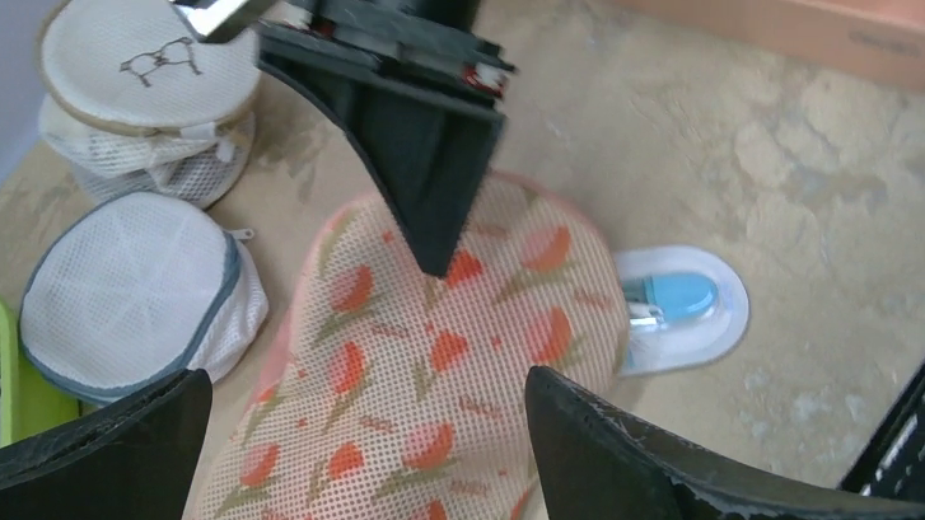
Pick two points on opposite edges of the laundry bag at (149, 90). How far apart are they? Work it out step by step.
True size ≈ 13.8 cm
Opposite edges: (46, 87), (254, 94)
Size in the image = √((254 − 46)² + (94 − 87)²) = 208 px
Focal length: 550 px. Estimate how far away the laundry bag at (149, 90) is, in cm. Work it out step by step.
Distance = focal length × true size / size in the image = 550 × 13.8 / 208 = 36.5 cm
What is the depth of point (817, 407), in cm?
27.2
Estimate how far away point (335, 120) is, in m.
0.220
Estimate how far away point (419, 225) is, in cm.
24.0
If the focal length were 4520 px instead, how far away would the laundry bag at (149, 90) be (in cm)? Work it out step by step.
Distance = focal length × true size / size in the image = 4520 × 13.8 / 208 = 299.9 cm
